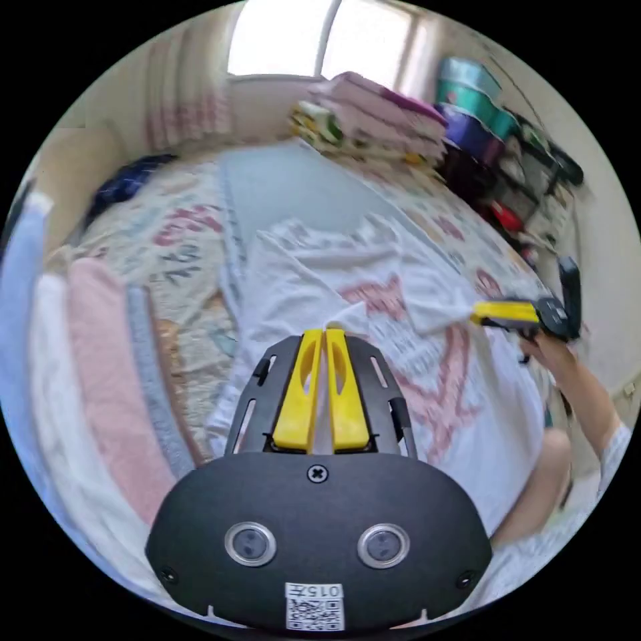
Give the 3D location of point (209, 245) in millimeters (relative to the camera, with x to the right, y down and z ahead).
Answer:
(-281, -204, 395)

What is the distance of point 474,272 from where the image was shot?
1.724 ft

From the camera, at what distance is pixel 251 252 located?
1.187 ft

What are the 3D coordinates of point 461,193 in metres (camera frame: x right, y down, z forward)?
(1.512, -1.447, 1.375)

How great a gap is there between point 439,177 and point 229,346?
1.986 m

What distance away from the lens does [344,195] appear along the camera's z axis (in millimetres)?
562

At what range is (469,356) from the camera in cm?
32.6

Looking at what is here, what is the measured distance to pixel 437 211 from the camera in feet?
2.334

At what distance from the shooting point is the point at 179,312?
30.1cm

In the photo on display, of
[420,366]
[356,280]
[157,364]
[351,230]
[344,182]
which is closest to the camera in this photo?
[157,364]

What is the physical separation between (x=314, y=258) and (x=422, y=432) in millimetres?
380

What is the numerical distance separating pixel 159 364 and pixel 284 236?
14.01 inches

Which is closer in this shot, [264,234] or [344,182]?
[264,234]

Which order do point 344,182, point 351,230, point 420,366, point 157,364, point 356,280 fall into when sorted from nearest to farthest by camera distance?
point 157,364 < point 420,366 < point 356,280 < point 351,230 < point 344,182

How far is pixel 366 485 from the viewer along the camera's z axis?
0.043 meters

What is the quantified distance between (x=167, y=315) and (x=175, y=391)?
155 millimetres

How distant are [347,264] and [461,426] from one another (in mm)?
393

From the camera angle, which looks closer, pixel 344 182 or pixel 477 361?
pixel 477 361

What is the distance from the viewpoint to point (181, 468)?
14.2 cm

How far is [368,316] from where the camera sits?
0.330 metres

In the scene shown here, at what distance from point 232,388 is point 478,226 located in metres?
1.433

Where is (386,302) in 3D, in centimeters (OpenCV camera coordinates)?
(12.7, -4.9, 35.4)
